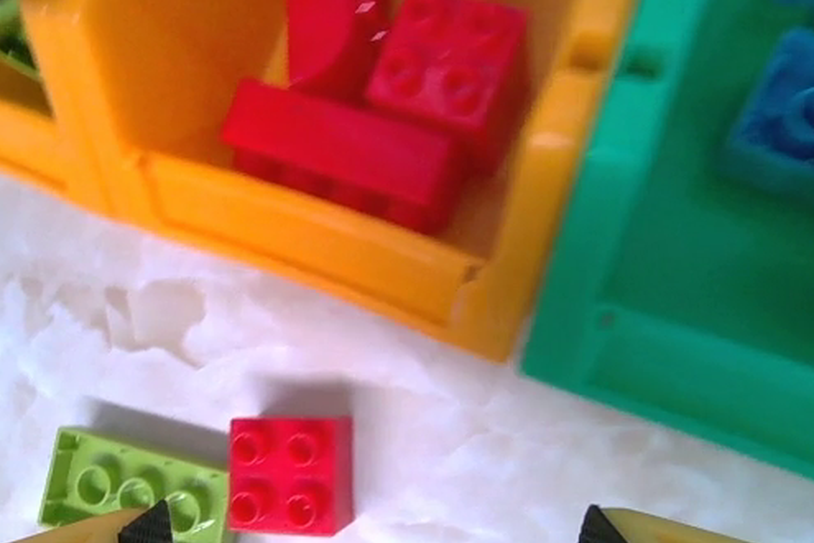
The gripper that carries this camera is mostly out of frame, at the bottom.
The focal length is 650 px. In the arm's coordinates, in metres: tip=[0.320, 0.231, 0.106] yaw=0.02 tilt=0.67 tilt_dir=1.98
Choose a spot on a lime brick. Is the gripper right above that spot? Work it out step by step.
Lime brick: pixel (114, 484)
Going straight down, the gripper lands at: (465, 472)
Error right in the image ≈ -0.109 m
Error up in the image ≈ -0.006 m
Image right, in the arm's axes = (cos(yaw), sin(yaw)) = (cos(0.02), sin(0.02)) = (1.000, 0.020)
Image up, in the arm's axes = (-sin(yaw), cos(yaw)) = (-0.020, 1.000)
Move = error right × image right + error up × image up = -0.109 × (1.000, 0.020) + (-0.006) × (-0.020, 1.000) = (-0.109, -0.008) m
Target = tip + move = (0.320, 0.231) + (-0.109, -0.008) = (0.211, 0.223) m
Distance to move = √((-0.109)² + (-0.008)²) = 0.109 m
Lined up (within 0.02 m)? 0.109 ≥ 0.02, so no
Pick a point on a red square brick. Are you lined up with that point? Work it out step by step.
Red square brick: pixel (290, 474)
Going straight down, the gripper lands at: (465, 472)
Error right in the image ≈ -0.046 m
Error up in the image ≈ 0.000 m
Image right, in the arm's axes = (cos(yaw), sin(yaw)) = (cos(0.02), sin(0.02)) = (1.000, 0.020)
Image up, in the arm's axes = (-sin(yaw), cos(yaw)) = (-0.020, 1.000)
Move = error right × image right + error up × image up = -0.046 × (1.000, 0.020) + 0.000 × (-0.020, 1.000) = (-0.046, -0.001) m
Target = tip + move = (0.320, 0.231) + (-0.046, -0.001) = (0.274, 0.230) m
Distance to move = √((-0.046)² + (-0.001)²) = 0.046 m
Lined up (within 0.02 m)? 0.046 ≥ 0.02, so no
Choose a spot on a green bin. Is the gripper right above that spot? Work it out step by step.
Green bin: pixel (665, 257)
Going straight down, the gripper lands at: (465, 472)
Error right in the image ≈ 0.056 m
Error up in the image ≈ 0.058 m
Image right, in the arm's axes = (cos(yaw), sin(yaw)) = (cos(0.02), sin(0.02)) = (1.000, 0.020)
Image up, in the arm's axes = (-sin(yaw), cos(yaw)) = (-0.020, 1.000)
Move = error right × image right + error up × image up = 0.056 × (1.000, 0.020) + 0.058 × (-0.020, 1.000) = (0.055, 0.059) m
Target = tip + move = (0.320, 0.231) + (0.055, 0.059) = (0.375, 0.290) m
Distance to move = √(0.055² + 0.059²) = 0.081 m
Lined up (within 0.02 m)? 0.081 ≥ 0.02, so no
